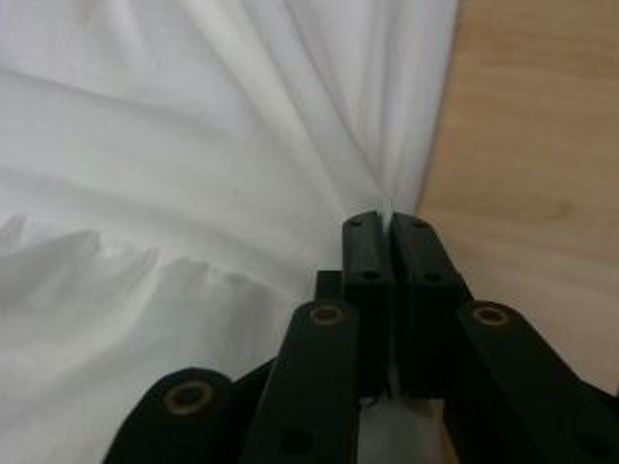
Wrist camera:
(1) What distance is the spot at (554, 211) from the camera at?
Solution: 114 millimetres
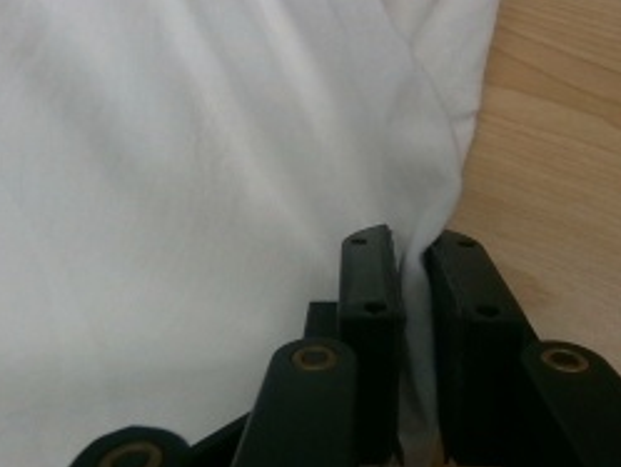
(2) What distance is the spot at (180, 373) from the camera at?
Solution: 91 millimetres
